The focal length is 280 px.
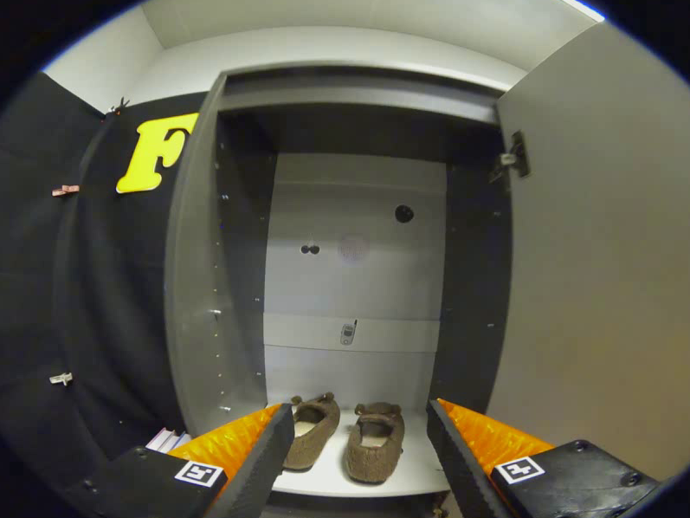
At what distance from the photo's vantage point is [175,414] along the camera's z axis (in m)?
0.58

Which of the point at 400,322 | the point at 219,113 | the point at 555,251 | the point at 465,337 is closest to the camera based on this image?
the point at 555,251

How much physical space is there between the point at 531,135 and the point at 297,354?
524 millimetres

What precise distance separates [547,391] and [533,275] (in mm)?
129

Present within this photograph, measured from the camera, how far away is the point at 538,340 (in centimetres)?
20.9

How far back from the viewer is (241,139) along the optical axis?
35.1 centimetres

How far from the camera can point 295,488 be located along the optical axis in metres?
0.24

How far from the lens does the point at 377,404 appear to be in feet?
1.57

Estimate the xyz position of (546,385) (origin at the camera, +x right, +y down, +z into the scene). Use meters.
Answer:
(0.178, 0.124, 0.179)

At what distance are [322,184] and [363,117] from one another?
20.8 cm

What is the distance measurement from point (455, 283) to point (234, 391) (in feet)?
1.29

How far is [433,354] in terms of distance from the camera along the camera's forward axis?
19.46 inches

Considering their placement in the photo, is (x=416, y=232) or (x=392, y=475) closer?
(x=392, y=475)

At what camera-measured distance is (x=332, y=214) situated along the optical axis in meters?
0.52

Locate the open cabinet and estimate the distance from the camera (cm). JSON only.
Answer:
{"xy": [356, 223], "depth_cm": 51.7}

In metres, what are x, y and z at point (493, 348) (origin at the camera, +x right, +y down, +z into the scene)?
(0.174, 0.118, 0.286)

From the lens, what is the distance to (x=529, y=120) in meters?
0.23

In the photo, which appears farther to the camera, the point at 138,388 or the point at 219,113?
the point at 138,388
